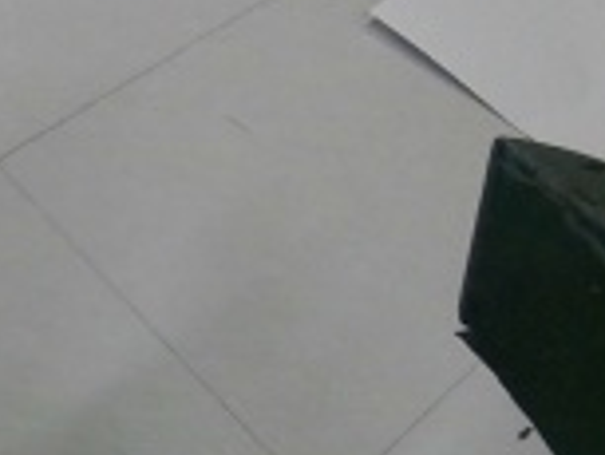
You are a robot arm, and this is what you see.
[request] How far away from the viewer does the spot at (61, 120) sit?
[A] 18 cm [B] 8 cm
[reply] A
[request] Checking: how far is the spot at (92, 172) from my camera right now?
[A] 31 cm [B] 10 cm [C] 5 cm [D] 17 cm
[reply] D
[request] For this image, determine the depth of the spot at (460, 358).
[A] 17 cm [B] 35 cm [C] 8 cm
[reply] A
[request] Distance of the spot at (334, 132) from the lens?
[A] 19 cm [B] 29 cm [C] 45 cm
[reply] A
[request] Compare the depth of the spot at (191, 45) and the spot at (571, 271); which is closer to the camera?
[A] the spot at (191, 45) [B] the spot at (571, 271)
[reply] B
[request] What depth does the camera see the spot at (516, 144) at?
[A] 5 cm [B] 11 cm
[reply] B
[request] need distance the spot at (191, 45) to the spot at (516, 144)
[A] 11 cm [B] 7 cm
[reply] A
